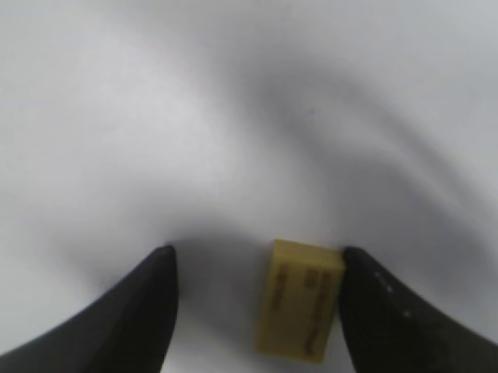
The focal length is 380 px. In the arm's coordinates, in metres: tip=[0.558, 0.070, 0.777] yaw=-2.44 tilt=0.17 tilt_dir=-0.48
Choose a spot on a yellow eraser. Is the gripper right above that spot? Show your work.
Yellow eraser: at (301, 310)
Spot straight below the gripper: (257, 281)
Offset right in the picture ≈ 0.014 m
Offset up in the picture ≈ -0.004 m
Picture right, in the arm's axes = (cos(yaw), sin(yaw)) = (cos(-2.44), sin(-2.44)) = (-0.764, -0.645)
Picture up, in the arm's axes = (-sin(yaw), cos(yaw)) = (0.645, -0.764)
Move = offset right · picture right + offset up · picture up = 0.014 · (-0.764, -0.645) + (-0.004) · (0.645, -0.764) = (-0.013, -0.006) m
Goal = tip + move = (0.558, 0.070) + (-0.013, -0.006) = (0.545, 0.064) m
Distance to move = √((-0.013)² + (-0.006)²) = 0.014 m
Lined up (within 0.02 m)? 0.014 < 0.02, so yes
